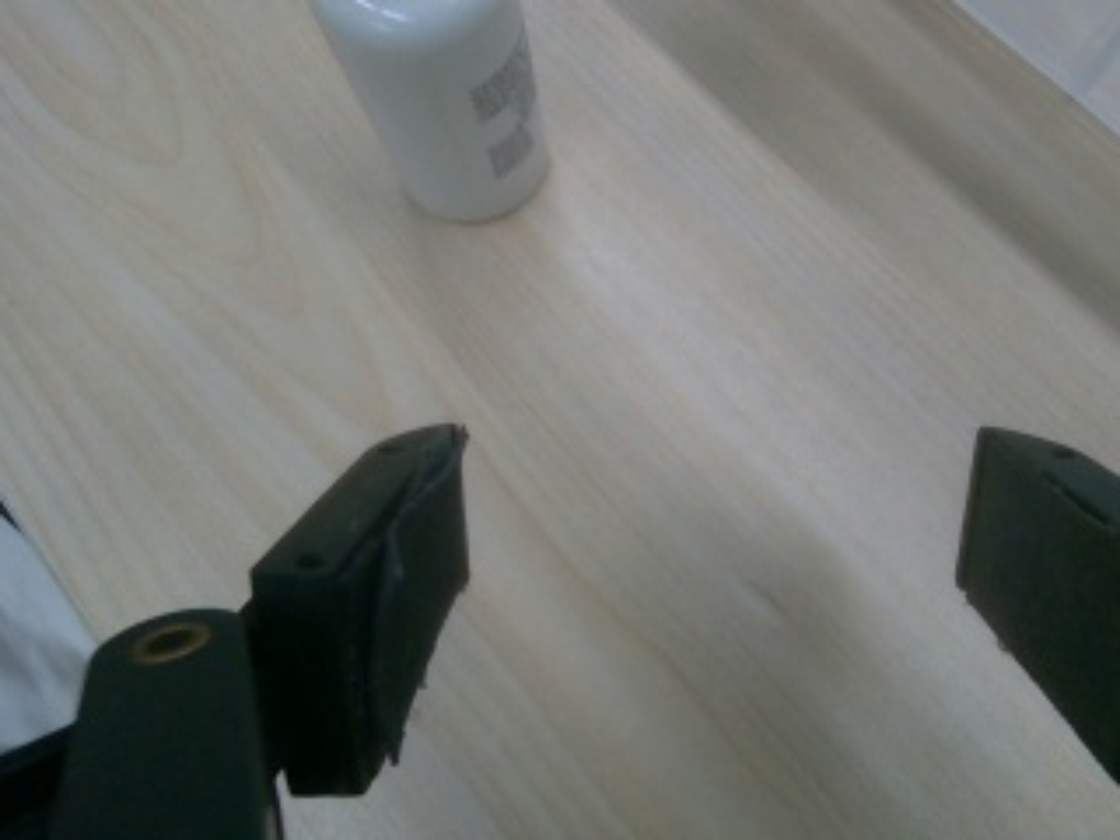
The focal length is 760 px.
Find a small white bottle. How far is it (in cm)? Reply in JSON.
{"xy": [435, 54], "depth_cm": 11.3}
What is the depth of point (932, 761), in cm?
12.9
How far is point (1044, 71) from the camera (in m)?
0.16
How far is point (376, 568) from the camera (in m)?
0.07
